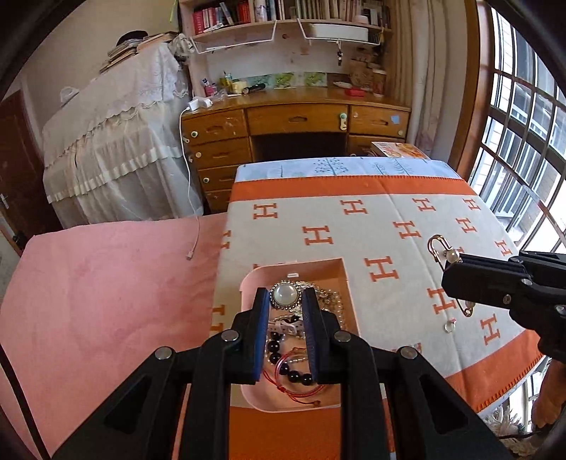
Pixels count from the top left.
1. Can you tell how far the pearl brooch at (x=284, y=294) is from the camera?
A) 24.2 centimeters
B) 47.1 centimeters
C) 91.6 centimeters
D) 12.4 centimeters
D) 12.4 centimeters
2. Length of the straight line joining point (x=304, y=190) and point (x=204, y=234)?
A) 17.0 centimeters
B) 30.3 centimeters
B) 30.3 centimeters
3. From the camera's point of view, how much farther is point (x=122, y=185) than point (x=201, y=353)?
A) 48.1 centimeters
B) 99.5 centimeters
B) 99.5 centimeters
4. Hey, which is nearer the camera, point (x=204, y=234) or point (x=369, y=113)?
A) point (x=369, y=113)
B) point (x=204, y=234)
B) point (x=204, y=234)
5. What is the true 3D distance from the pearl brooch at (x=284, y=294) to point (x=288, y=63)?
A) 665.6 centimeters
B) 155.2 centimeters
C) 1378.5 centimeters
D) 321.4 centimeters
B) 155.2 centimeters
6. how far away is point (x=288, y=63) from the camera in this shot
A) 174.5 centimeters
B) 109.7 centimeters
B) 109.7 centimeters
